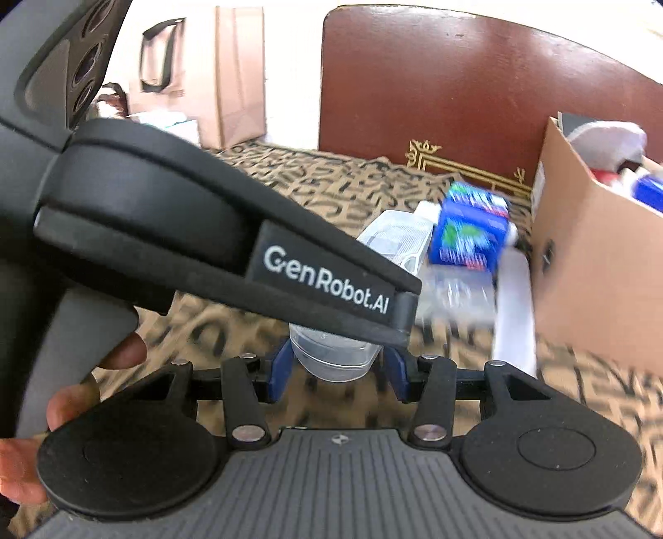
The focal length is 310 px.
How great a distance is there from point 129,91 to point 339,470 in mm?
810

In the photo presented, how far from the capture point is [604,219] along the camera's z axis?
0.477 feet

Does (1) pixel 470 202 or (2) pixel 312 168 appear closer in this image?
(1) pixel 470 202

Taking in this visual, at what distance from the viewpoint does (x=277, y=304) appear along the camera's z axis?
0.199 ft

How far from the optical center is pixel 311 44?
0.436 meters

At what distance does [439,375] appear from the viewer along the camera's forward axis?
8.4cm

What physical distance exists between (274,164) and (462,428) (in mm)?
388

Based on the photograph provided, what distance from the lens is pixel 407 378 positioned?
0.094 metres

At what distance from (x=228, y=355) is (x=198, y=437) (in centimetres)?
11.6

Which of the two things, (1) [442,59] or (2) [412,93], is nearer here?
(1) [442,59]

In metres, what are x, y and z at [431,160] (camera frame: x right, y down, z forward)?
(0.141, -0.168, 0.447)

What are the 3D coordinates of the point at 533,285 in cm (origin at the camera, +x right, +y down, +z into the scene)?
(16.8, 1.4, 23.2)

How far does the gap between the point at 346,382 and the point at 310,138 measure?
0.495 metres

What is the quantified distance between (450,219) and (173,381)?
0.754ft

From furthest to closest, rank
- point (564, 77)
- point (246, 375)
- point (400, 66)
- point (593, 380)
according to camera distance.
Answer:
point (400, 66) > point (564, 77) > point (593, 380) > point (246, 375)

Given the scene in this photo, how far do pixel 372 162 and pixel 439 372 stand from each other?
0.378 m

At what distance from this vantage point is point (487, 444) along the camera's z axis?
0.050 metres

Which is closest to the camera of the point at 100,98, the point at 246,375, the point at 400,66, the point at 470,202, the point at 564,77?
the point at 246,375

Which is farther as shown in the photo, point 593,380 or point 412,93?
point 412,93

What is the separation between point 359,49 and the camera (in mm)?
400

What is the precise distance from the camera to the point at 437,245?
256 mm

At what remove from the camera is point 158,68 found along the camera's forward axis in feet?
1.434

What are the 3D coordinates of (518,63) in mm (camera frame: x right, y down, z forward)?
(244, -281, 302)
